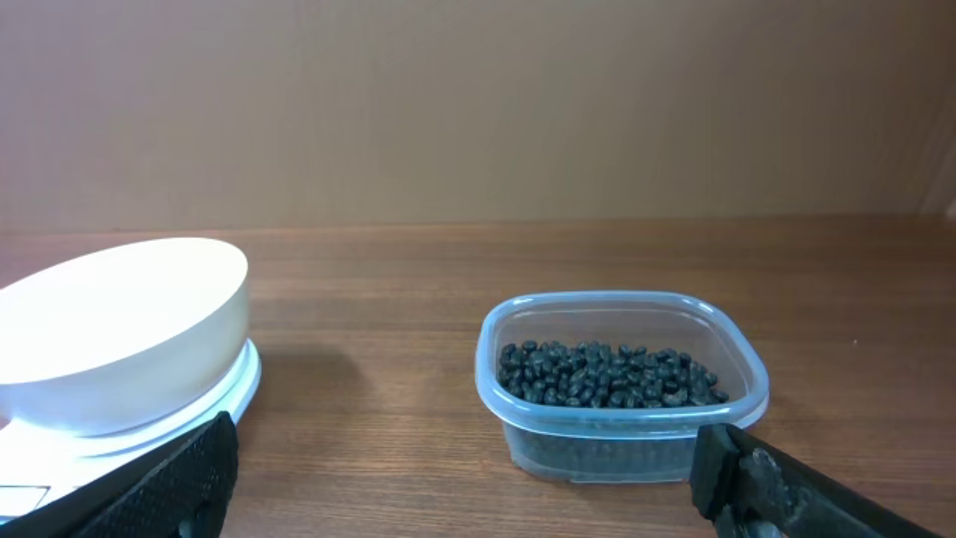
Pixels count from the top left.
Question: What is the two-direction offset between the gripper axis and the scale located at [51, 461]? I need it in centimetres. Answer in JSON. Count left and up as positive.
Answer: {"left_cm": 25.9, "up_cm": -15.9}

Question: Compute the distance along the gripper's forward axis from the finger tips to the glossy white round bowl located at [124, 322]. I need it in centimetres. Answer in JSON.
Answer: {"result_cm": 24.8}

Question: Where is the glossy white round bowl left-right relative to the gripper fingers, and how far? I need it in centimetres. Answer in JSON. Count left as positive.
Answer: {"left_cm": 27.2}

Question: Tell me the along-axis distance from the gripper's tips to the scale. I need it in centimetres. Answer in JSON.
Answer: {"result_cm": 14.5}

